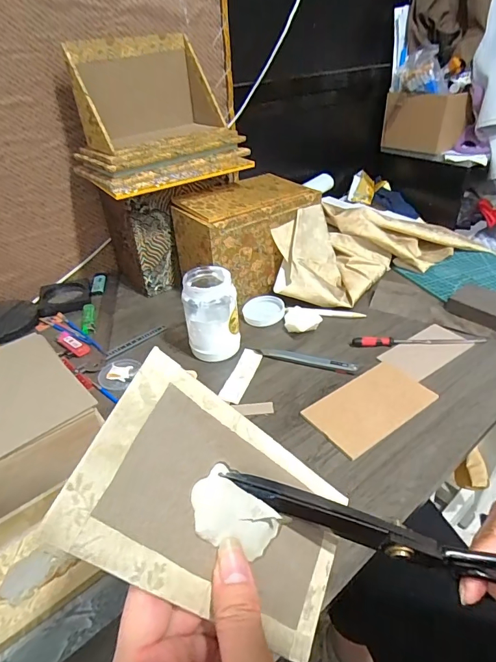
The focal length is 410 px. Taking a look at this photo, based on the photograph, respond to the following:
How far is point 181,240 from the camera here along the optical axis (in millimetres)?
725

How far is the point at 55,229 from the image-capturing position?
0.763 meters

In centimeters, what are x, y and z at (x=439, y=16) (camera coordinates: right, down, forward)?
(51.2, -84.1, 109.7)

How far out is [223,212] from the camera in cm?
65.5

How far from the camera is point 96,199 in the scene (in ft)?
2.578

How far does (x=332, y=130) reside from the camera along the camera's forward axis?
49.10 inches

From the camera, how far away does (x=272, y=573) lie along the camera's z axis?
21.2 cm

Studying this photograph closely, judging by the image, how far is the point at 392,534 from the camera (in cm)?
22.5

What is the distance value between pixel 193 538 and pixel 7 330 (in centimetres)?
63.6

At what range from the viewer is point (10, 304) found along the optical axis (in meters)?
0.732

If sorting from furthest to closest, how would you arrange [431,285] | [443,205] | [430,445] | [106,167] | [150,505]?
1. [443,205]
2. [431,285]
3. [106,167]
4. [430,445]
5. [150,505]

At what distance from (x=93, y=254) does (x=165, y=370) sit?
702 mm

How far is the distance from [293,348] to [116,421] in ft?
1.595

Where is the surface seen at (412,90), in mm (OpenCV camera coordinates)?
(459, -668, 1141)

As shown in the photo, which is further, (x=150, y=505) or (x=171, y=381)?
(x=171, y=381)

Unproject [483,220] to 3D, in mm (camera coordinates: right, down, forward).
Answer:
(772, -363, 1344)

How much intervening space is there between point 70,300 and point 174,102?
404mm

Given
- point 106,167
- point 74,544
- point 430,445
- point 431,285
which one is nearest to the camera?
point 74,544

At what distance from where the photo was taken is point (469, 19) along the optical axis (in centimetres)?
109.6

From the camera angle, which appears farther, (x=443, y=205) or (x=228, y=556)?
(x=443, y=205)

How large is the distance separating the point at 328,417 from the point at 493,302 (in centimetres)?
37.0

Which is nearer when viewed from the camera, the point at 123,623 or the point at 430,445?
the point at 123,623

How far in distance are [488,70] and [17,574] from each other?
58.14 inches
